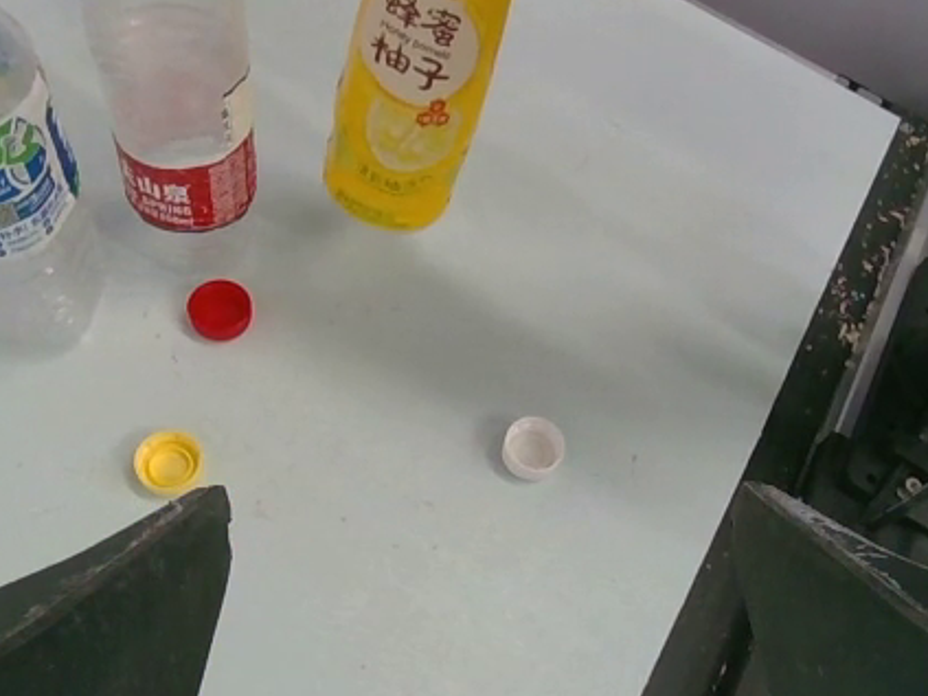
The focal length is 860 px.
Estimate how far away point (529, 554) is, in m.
0.425
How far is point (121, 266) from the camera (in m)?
0.456
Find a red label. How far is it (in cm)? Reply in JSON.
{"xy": [189, 198], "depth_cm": 40.4}
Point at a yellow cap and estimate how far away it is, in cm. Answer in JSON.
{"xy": [170, 453], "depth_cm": 40.9}
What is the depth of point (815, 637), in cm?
11.4
